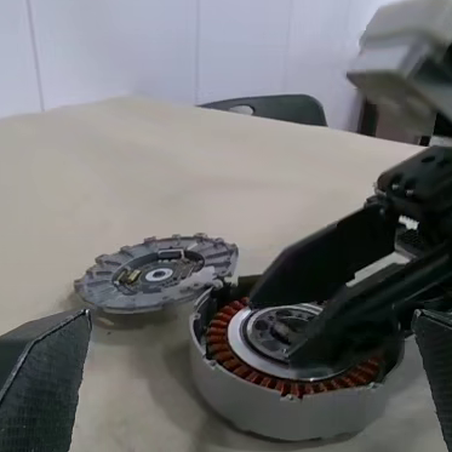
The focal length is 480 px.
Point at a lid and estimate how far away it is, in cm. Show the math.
Location: (153, 275)
Edges: (80, 296), (236, 248)
Apparent size = √((236 - 80)² + (296 - 248)²) = 163 px
Actual size ≈ 9.0 cm
Distance = focal length · actual size / apparent size = 480 · 9.0 / 163 = 26.5 cm
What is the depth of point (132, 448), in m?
0.178
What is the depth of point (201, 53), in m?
0.870
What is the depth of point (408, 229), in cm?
19.9
